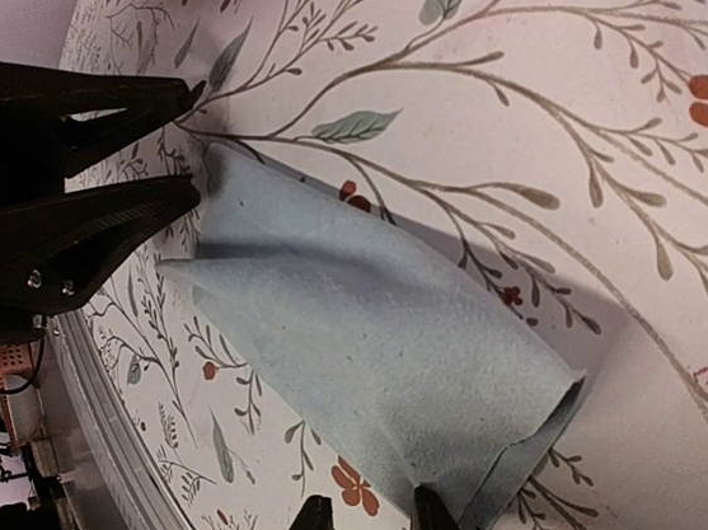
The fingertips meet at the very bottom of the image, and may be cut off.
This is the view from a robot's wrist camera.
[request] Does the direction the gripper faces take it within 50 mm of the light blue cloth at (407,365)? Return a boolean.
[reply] True
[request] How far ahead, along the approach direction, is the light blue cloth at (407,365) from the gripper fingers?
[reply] 0.6 in.
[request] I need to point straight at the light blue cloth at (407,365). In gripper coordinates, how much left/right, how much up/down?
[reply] 0.3 in right and 1.3 in up.
